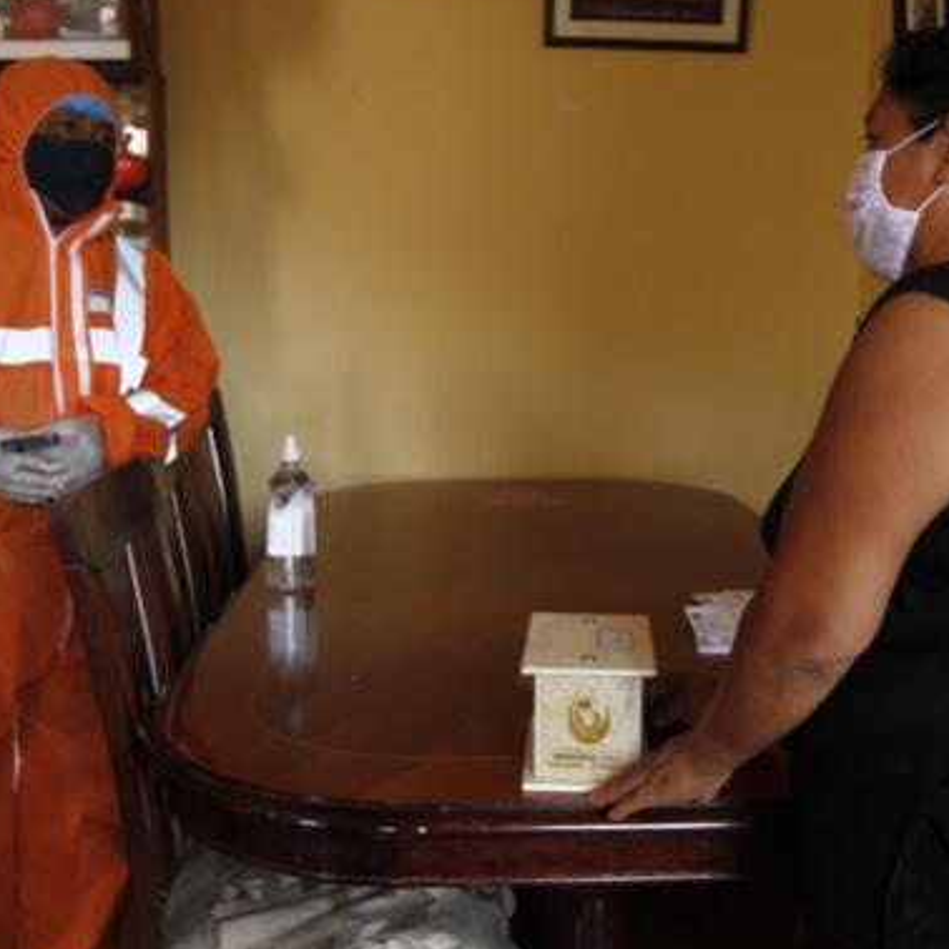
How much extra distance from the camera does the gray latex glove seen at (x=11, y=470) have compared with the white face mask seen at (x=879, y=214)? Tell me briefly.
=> 0.64m more distance.
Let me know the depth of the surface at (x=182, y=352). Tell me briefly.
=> Depth: 2.28m.
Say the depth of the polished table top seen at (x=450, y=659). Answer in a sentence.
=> The polished table top seen at (x=450, y=659) sits about 1.64m away.
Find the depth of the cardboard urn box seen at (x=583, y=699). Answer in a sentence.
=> I'd estimate 1.28m.
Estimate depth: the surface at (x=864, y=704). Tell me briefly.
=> 1.20m.
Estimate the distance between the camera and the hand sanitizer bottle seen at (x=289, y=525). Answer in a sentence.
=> I'd estimate 1.93m.
